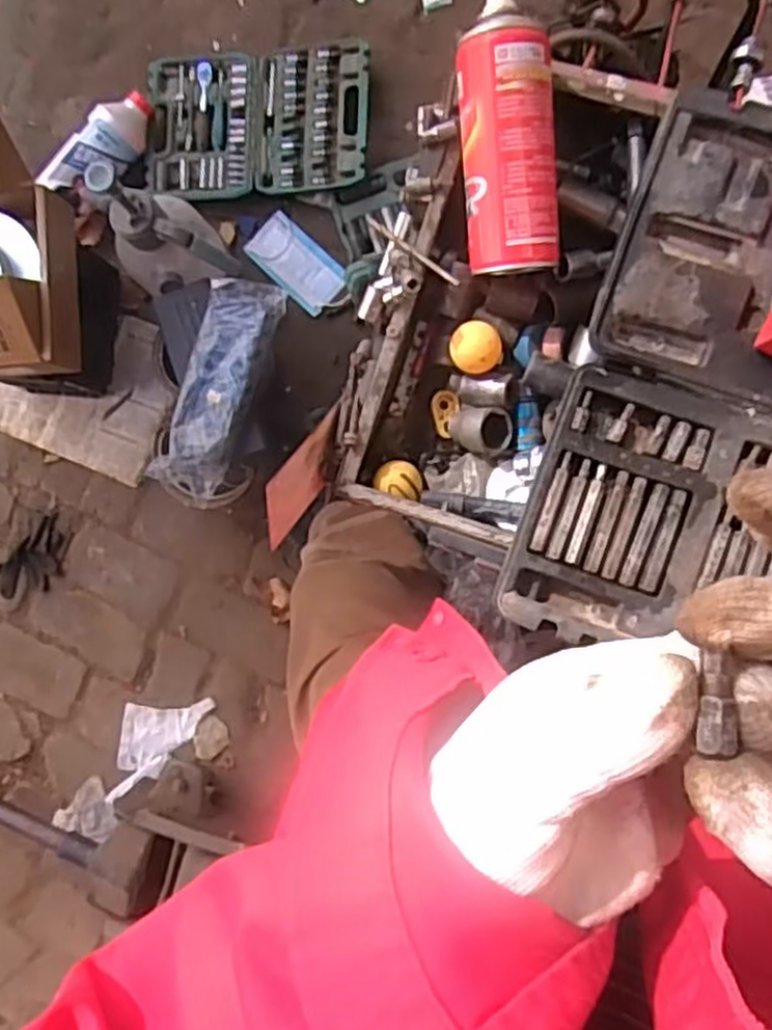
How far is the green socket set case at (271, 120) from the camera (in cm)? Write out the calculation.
Edge pixels: (149, 130), (368, 115)
True size ≈ 36.9 cm
Size in pixels = sqrt((368 - 149)^2 + (130 - 115)^2) = 220 px
Focal length ≈ 790 px
Depth = focal length * true size / size in pixels = 790 * 36.9 / 220 = 132.5 cm
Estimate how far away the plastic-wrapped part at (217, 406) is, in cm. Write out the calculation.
Edge pixels: (253, 281), (190, 505)
True size ≈ 33.4 cm
Size in pixels = sqrt((253 - 190)^2 + (505 - 281)^2) = 233 px
Depth = focal length * true size / size in pixels = 790 * 33.4 / 233 = 113.2 cm
